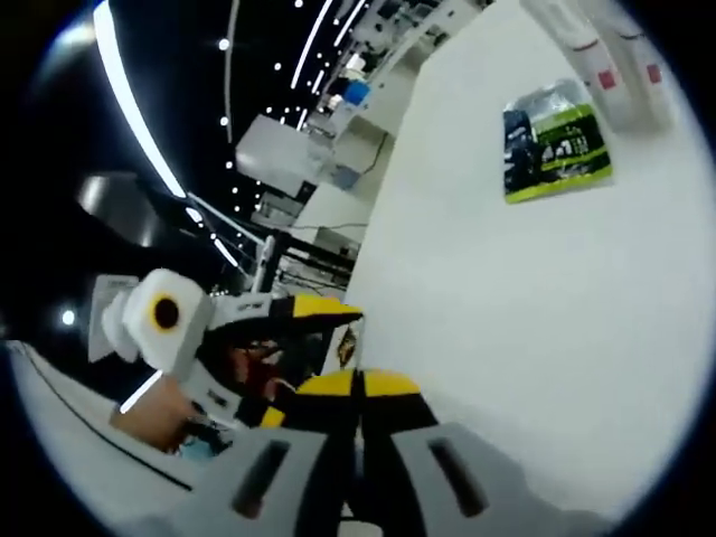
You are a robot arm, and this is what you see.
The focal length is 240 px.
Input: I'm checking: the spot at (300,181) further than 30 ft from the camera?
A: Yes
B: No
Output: B
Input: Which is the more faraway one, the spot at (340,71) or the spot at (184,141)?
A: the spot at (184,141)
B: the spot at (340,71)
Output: B
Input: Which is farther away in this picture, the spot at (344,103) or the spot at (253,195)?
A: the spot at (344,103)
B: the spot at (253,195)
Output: B
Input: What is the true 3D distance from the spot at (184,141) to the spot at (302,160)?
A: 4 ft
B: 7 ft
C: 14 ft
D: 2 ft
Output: B
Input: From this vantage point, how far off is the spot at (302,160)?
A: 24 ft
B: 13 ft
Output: B
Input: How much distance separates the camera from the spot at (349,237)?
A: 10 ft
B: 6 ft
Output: B
